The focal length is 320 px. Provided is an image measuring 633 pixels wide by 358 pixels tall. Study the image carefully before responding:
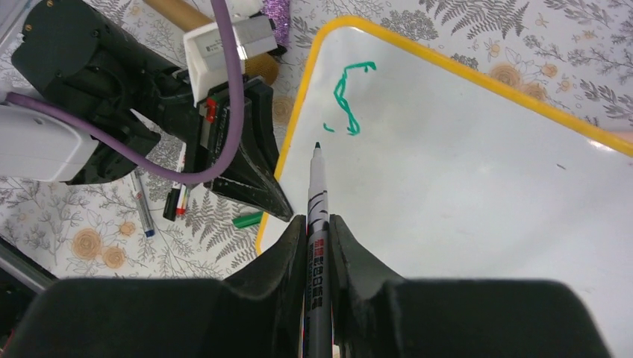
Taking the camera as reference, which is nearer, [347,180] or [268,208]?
[347,180]

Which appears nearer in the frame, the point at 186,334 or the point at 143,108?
the point at 186,334

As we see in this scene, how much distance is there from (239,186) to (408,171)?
15.1 cm

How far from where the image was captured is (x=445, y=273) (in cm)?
29.1

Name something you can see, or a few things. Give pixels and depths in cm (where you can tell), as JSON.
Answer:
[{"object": "whiteboard", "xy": [478, 186]}, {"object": "grey marker", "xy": [317, 195], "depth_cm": 14.9}]

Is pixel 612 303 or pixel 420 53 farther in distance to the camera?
pixel 612 303

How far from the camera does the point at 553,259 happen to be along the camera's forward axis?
0.254 m

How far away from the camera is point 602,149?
0.196m

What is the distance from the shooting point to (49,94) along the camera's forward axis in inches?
8.65

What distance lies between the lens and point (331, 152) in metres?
0.256

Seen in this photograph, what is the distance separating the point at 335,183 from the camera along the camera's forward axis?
27.3 centimetres

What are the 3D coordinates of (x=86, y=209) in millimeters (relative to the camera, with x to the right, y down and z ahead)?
(-304, 35, 416)

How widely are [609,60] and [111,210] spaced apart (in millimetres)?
667

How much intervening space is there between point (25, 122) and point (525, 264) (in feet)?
1.262

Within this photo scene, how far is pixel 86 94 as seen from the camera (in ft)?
0.786

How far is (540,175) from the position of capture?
0.219 m

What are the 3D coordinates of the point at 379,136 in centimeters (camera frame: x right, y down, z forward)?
(4.4, -3.4, 23.7)

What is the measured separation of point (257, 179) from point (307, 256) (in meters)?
0.179
